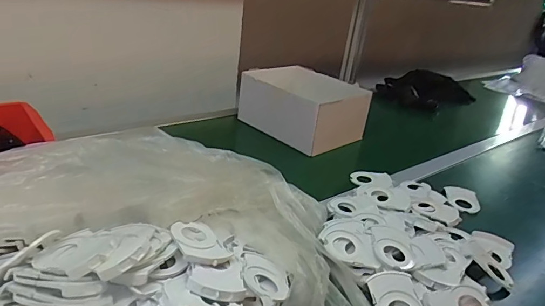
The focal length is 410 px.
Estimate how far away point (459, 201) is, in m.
0.748
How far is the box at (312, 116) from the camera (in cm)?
95.6
